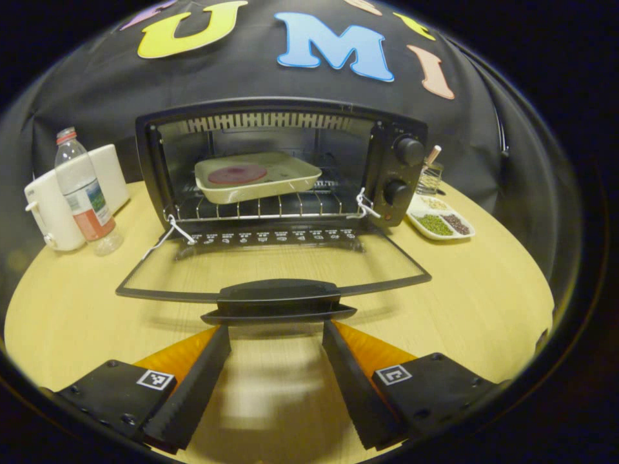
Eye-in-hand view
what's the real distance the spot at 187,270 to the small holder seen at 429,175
I'd say 56.3 cm.

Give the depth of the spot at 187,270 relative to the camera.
Around 22.4 cm.

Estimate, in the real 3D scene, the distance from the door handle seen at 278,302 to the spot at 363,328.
They're about 11.3 cm apart.

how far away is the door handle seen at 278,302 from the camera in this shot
The door handle seen at 278,302 sits about 13.0 cm away.

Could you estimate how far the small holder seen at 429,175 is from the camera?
The camera is 45.0 cm from the small holder seen at 429,175.

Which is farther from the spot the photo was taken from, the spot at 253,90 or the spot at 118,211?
The farther one is the spot at 253,90.

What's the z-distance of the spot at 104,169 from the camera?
Depth: 25.1 cm.

